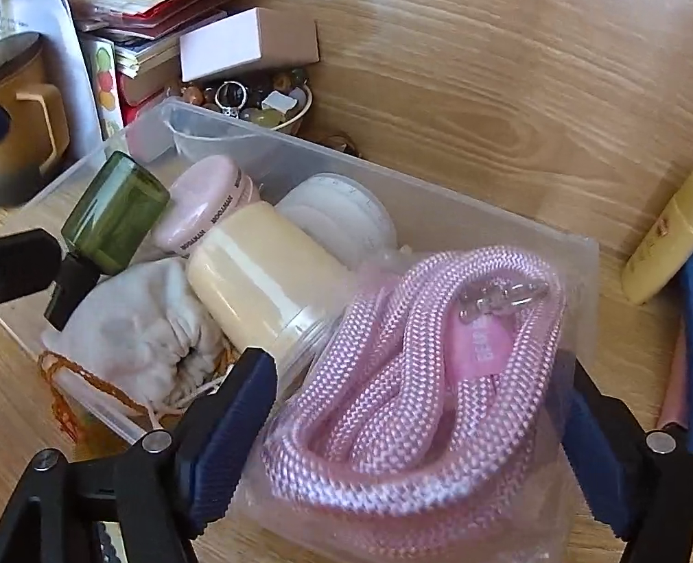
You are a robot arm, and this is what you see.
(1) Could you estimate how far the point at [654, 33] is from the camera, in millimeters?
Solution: Approximately 171 millimeters
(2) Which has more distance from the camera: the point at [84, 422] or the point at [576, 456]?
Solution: The point at [84, 422]
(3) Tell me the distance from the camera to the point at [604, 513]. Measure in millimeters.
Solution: Approximately 64 millimeters
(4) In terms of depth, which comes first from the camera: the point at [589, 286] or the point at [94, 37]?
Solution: The point at [589, 286]
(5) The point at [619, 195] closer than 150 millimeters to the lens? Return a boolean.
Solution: False
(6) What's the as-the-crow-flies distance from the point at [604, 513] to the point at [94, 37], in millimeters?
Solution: Approximately 345 millimeters
